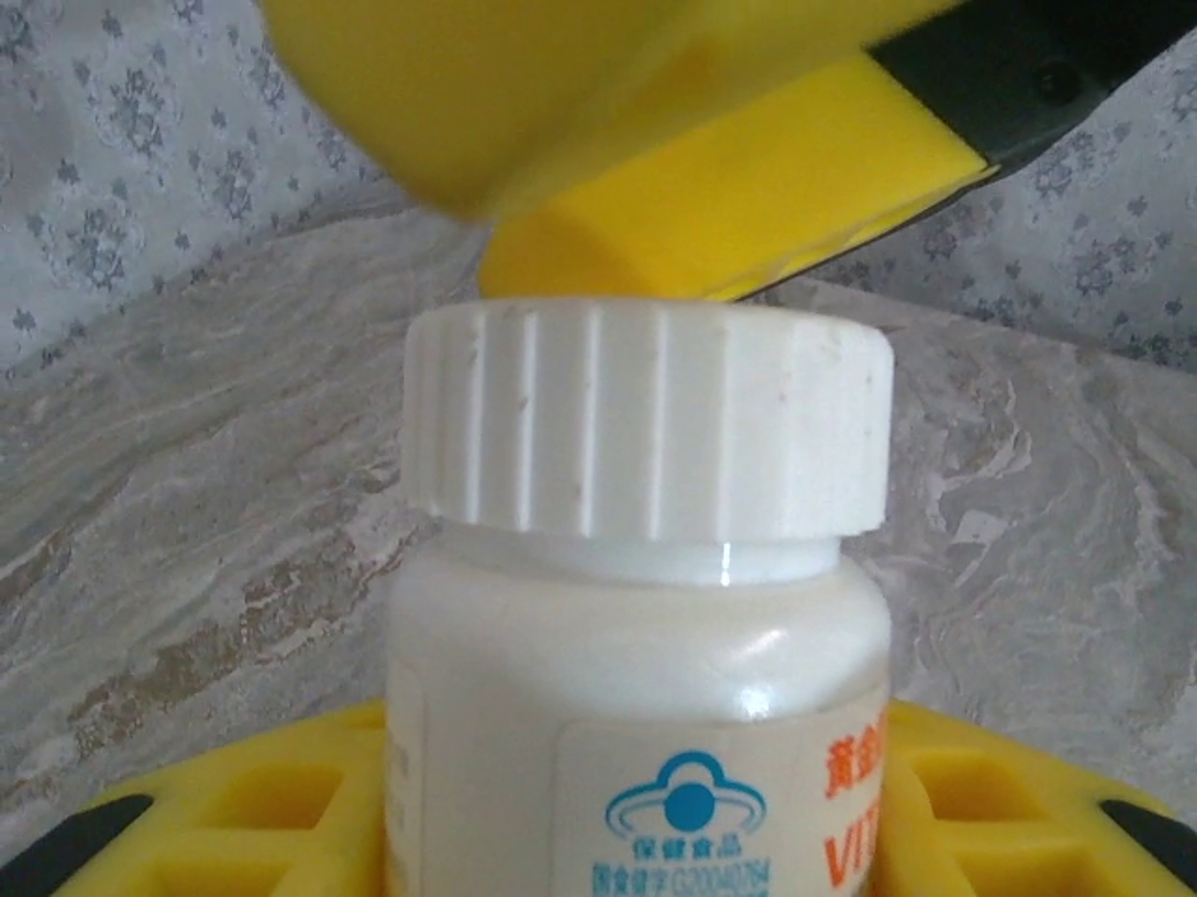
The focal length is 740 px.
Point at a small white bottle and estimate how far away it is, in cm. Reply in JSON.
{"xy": [636, 711], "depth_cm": 4.5}
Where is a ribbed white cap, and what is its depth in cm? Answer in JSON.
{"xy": [646, 421], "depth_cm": 4.5}
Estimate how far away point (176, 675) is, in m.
0.274
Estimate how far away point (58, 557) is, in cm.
31.0
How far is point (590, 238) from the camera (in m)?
0.092
